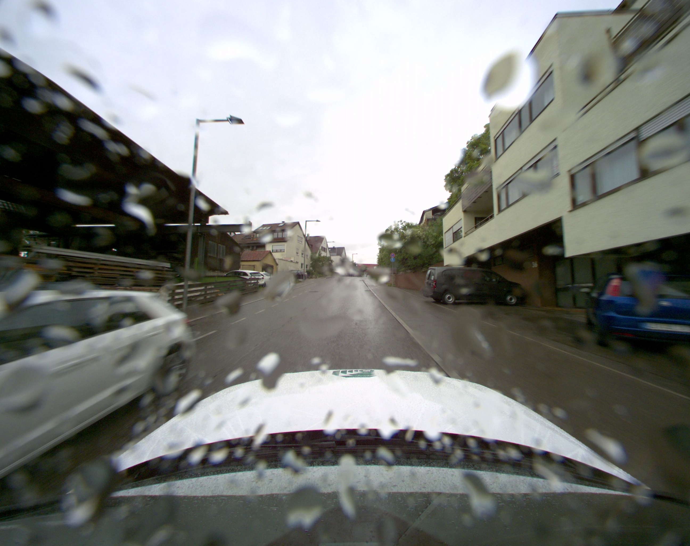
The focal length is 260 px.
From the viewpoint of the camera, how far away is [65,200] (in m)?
14.8

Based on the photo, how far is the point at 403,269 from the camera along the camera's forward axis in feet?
83.5

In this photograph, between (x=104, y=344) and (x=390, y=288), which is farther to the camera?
(x=390, y=288)

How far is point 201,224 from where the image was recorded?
63.5 feet

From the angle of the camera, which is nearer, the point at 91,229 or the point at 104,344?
the point at 104,344

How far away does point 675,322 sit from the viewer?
4.33 m

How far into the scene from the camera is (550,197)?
8.77 metres

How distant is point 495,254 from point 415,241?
9283 millimetres

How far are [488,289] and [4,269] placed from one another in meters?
19.3

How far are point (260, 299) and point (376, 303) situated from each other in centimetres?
658

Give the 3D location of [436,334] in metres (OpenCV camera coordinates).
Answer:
(2.01, 1.44, 5.99)

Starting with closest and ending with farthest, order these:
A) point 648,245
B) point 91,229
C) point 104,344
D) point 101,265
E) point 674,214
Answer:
1. point 104,344
2. point 674,214
3. point 648,245
4. point 101,265
5. point 91,229

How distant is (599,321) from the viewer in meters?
5.02

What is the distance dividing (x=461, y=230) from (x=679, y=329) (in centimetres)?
1383

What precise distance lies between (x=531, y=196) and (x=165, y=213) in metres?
23.7

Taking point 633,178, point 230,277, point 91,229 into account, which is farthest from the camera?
point 91,229

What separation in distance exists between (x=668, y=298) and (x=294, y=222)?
2059 inches

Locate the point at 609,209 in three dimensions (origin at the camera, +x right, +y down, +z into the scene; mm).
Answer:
(6632, -1545, 6593)

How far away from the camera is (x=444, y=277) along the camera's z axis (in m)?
12.4

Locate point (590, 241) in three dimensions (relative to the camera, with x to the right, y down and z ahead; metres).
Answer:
(6.68, -0.82, 7.16)

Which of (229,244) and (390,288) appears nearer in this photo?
(390,288)

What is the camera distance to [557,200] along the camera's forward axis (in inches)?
335

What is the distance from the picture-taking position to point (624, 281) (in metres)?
4.77
